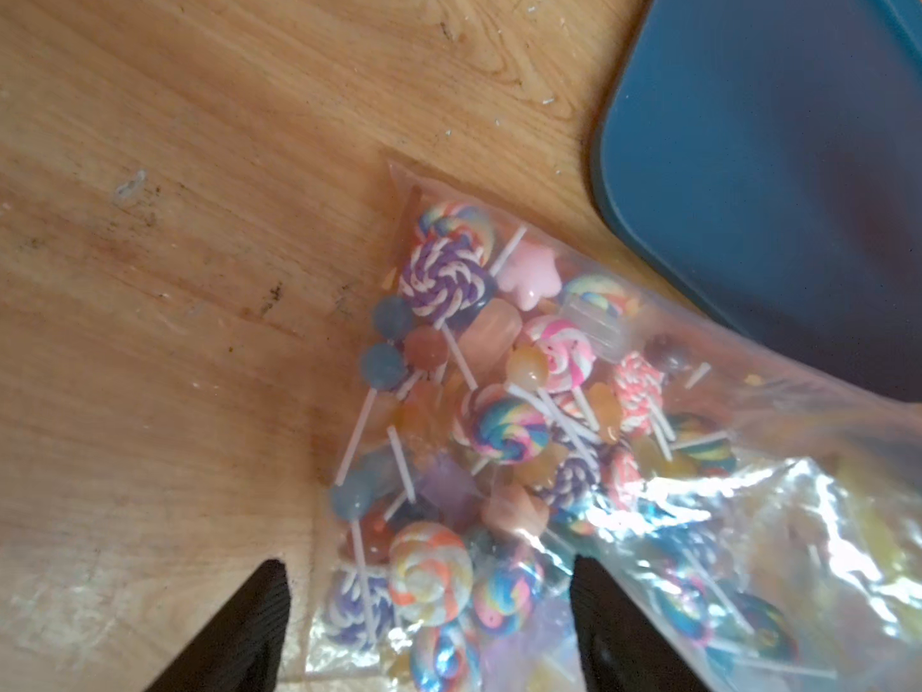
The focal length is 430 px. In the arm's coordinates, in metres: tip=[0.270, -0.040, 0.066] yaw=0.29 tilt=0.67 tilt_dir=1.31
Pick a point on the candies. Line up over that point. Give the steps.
Candies: at (496, 425)
Going straight down, the gripper lands at: (375, 522)
Offset right in the image ~ 0.037 m
Offset up in the image ~ 0.026 m
Image right, in the arm's axes = (cos(yaw), sin(yaw)) = (cos(0.29), sin(0.29)) = (0.958, 0.286)
Image up, in the arm's axes = (-sin(yaw), cos(yaw)) = (-0.286, 0.958)
Move = offset right * image right + offset up * image up = 0.037 * (0.958, 0.286) + 0.026 * (-0.286, 0.958) = (0.028, 0.035) m
Goal = tip + move = (0.270, -0.040) + (0.028, 0.035) = (0.298, -0.005) m
Length of the move = sqrt(0.028**2 + 0.035**2) = 0.045 m
Already lined up (within 0.02 m)? 0.045 >= 0.02, so no
